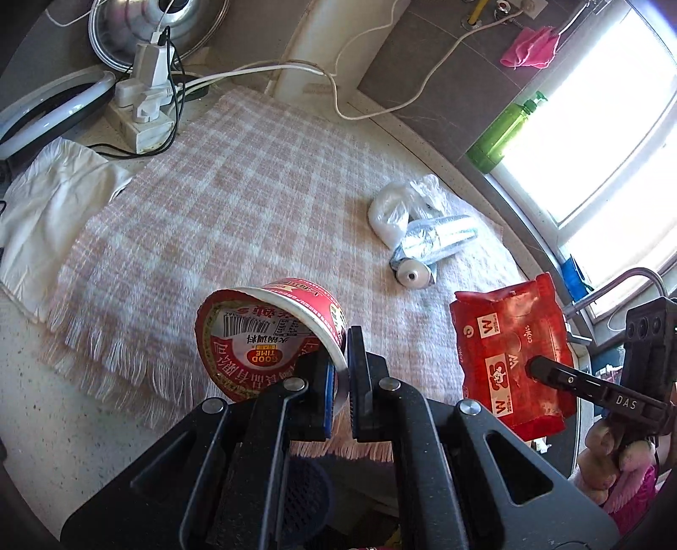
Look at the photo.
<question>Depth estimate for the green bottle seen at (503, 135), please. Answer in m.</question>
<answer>0.50</answer>
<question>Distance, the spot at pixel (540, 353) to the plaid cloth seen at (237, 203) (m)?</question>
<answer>0.31</answer>
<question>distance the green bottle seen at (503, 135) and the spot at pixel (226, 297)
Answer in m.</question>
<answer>0.70</answer>
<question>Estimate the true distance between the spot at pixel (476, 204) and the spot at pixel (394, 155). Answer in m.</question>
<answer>0.24</answer>
